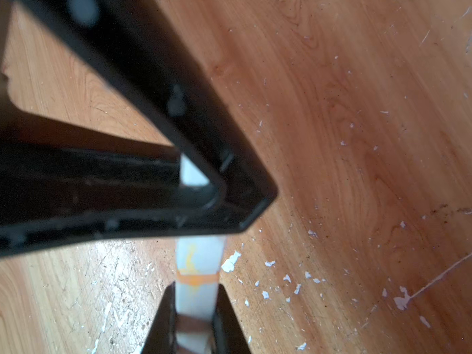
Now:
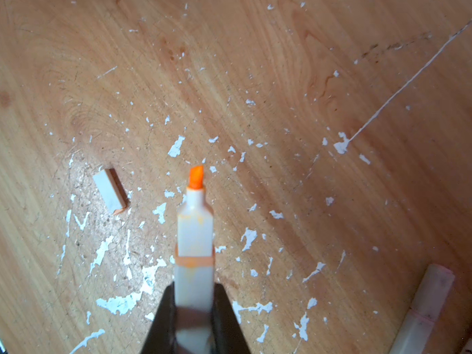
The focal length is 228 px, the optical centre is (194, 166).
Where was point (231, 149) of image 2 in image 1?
[287, 277]
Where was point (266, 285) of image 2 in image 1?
out of view
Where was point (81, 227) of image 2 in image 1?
[118, 324]
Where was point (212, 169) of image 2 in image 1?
[264, 294]
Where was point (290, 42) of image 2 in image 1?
[359, 182]
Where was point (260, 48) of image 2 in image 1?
[328, 181]
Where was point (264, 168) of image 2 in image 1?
[319, 306]
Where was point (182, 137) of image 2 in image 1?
[238, 254]
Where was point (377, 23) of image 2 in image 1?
[448, 183]
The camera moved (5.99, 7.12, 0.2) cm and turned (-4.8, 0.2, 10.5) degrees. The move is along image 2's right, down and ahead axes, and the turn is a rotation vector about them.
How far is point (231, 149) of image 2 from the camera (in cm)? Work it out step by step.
In image 1: (287, 277)
Lens distortion: small, but non-square pixels can throw off triangulation
Depth ≈ 19.9 cm
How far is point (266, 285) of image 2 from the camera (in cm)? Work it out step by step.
In image 1: out of view, so can't triangulate
Depth ≈ 19.2 cm
